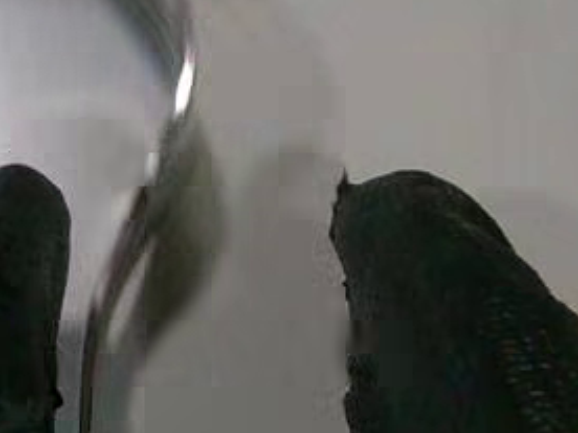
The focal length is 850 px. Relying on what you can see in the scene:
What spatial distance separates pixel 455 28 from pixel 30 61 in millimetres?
70

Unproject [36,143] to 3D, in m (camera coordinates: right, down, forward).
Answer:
(-0.037, -0.010, 0.119)

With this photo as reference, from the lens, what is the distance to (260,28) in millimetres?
135

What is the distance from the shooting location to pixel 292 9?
0.452ft

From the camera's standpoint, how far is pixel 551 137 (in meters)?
0.139

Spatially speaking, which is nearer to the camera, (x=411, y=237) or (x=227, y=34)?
(x=411, y=237)

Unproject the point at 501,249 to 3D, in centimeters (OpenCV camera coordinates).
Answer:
(1.9, 0.3, 8.2)

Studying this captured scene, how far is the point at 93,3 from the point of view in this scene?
0.130 meters

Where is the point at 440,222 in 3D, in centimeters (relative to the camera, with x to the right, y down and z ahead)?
(1.4, 0.1, 8.5)

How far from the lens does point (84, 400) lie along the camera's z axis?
0.349ft

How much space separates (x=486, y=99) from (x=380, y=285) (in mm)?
62

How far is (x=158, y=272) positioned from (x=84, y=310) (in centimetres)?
1.1

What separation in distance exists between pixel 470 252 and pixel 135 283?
5.0 centimetres

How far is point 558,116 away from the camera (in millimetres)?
142

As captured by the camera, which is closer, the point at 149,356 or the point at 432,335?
the point at 432,335

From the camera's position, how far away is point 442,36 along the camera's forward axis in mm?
142

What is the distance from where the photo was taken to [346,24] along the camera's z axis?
139 millimetres

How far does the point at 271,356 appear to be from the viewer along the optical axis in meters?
0.114

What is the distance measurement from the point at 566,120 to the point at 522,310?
0.248ft

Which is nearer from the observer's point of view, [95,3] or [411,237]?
[411,237]

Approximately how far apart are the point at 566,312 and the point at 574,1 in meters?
0.094
